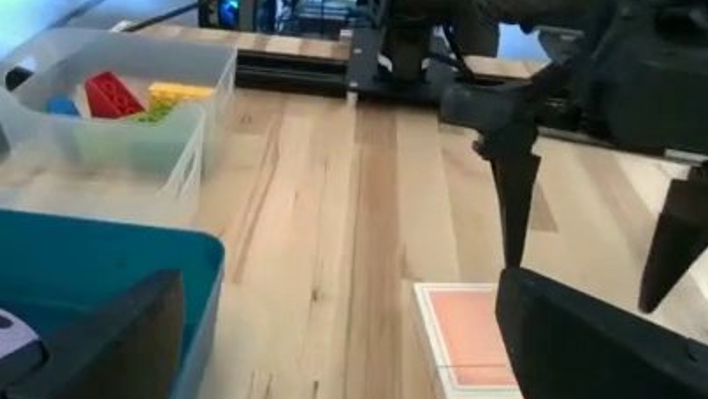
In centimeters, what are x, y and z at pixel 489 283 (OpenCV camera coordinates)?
(9.0, 5.6, 39.2)

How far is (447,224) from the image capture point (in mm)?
475

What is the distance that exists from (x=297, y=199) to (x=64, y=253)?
202 millimetres

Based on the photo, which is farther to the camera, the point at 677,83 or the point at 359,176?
the point at 359,176

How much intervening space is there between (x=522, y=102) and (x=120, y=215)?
0.249m

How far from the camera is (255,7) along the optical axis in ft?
6.218

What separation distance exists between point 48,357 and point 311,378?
0.280 metres

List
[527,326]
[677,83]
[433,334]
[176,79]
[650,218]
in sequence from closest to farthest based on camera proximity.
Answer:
[527,326] < [677,83] < [433,334] < [650,218] < [176,79]

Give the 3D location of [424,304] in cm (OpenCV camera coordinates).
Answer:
(4.4, 6.7, 36.7)

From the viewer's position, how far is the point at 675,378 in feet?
0.226

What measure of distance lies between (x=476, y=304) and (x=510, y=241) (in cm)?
7.5

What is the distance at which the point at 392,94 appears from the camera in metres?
0.635

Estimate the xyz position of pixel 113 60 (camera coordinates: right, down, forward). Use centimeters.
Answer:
(-25.2, -14.5, 57.3)

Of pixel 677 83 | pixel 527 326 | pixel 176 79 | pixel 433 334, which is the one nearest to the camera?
pixel 527 326

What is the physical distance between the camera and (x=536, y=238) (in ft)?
1.551

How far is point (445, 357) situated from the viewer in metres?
0.333

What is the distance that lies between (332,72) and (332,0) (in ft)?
7.864

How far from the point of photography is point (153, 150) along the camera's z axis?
1.470ft

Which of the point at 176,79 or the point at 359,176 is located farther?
the point at 176,79

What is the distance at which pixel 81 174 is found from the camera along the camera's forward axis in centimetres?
46.7

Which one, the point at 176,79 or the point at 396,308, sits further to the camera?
the point at 176,79

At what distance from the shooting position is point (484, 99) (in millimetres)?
285

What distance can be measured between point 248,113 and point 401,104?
6.89 inches
